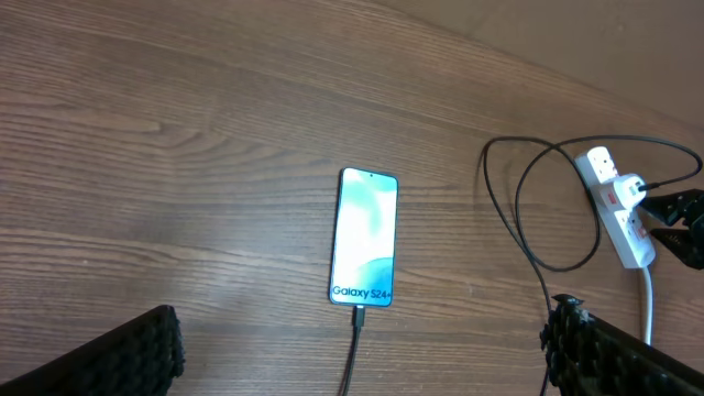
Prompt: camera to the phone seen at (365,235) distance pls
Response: 42.0 centimeters

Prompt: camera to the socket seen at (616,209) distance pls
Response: 56.1 centimeters

